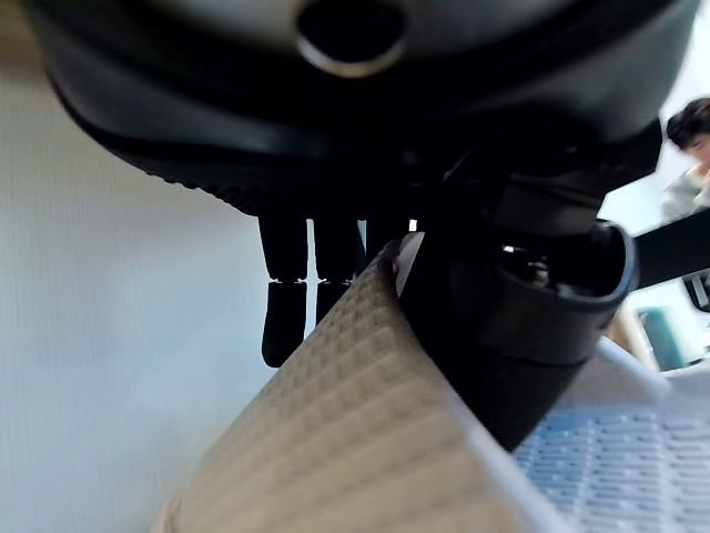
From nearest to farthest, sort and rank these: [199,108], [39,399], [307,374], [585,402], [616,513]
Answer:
[199,108], [307,374], [616,513], [585,402], [39,399]

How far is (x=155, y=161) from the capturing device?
6.3 cm

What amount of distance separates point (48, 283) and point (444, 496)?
7.69 inches

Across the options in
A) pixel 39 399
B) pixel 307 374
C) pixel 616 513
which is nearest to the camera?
pixel 307 374

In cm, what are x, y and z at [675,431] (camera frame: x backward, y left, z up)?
(-12.3, -11.2, -5.6)

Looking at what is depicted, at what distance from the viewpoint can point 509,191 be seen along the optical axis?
0.058 m

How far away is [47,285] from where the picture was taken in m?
0.156

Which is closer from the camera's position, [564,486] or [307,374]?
[307,374]

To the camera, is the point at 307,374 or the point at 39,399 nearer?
the point at 307,374

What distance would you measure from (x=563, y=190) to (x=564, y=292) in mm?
18

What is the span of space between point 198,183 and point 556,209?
0.067 metres

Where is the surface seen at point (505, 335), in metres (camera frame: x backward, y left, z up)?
(-0.060, -0.024, -0.010)

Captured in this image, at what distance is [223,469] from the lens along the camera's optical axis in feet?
0.249

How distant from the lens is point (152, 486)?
0.581ft

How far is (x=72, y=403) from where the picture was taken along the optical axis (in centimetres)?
15.9

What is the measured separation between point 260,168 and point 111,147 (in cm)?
2.8

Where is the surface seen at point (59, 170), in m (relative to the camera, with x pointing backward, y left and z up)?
(-0.163, 0.150, 0.052)

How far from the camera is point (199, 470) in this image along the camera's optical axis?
83 mm

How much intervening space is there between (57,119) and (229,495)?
19.6cm

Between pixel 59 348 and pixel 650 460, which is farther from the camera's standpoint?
pixel 59 348

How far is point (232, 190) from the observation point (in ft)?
0.237

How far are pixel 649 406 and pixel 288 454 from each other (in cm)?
13.9

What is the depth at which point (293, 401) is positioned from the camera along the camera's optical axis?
71 mm
